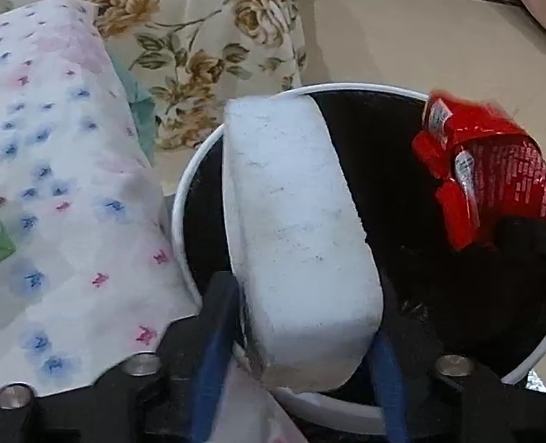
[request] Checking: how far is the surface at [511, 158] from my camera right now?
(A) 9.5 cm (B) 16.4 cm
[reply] (B) 16.4 cm
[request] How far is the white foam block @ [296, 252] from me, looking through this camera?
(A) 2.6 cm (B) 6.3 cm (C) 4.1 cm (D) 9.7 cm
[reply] (D) 9.7 cm
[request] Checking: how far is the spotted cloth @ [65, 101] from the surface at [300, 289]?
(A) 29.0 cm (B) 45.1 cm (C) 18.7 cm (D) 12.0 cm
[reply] (C) 18.7 cm
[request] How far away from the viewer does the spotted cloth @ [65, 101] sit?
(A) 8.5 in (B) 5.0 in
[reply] (A) 8.5 in
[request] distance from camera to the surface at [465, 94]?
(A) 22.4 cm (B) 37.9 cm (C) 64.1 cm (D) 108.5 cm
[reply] (D) 108.5 cm
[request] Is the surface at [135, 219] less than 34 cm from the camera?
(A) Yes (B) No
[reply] (A) Yes
